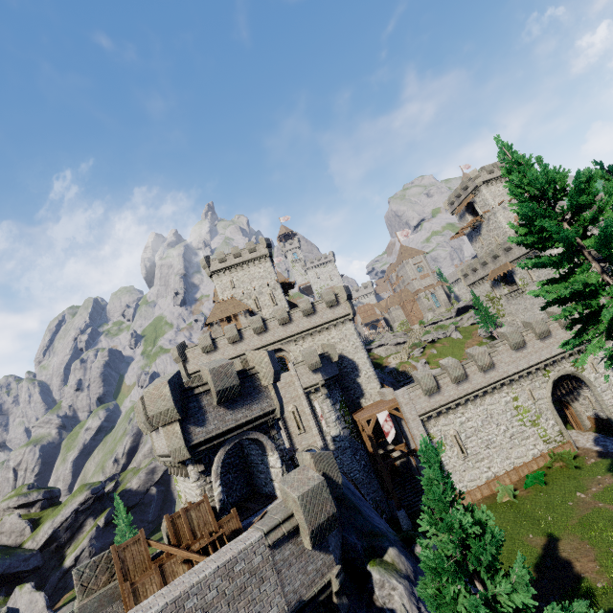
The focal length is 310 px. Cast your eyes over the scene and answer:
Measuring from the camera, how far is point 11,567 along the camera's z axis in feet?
144

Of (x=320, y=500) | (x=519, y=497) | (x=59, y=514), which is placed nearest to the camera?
(x=320, y=500)

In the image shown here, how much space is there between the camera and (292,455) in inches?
763

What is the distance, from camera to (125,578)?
10945 millimetres

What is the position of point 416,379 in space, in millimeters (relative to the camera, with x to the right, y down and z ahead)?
(10365, 6925, 28969)

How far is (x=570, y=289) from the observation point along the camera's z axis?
11.2 metres

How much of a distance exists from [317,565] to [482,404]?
2433 cm

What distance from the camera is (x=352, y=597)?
11938 mm

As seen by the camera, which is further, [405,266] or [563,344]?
[405,266]

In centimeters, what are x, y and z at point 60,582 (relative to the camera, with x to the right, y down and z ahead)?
(-3827, 4305, 4775)

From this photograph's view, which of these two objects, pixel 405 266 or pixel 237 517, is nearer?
pixel 237 517

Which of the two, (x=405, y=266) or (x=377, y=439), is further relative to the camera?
(x=405, y=266)

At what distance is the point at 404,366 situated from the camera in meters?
59.9

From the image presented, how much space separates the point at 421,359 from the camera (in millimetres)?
58656

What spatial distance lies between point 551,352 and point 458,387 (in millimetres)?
10315

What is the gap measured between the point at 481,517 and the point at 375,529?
663cm

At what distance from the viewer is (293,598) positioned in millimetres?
10125

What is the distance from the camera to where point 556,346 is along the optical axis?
99.5ft

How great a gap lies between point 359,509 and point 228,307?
36.1m

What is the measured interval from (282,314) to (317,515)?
25.5 metres

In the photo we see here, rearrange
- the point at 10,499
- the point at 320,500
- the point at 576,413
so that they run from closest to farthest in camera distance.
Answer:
the point at 320,500 → the point at 576,413 → the point at 10,499

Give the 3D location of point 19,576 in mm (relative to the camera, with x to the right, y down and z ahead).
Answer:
(-42322, 39778, 45219)

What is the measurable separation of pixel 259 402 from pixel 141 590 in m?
8.10
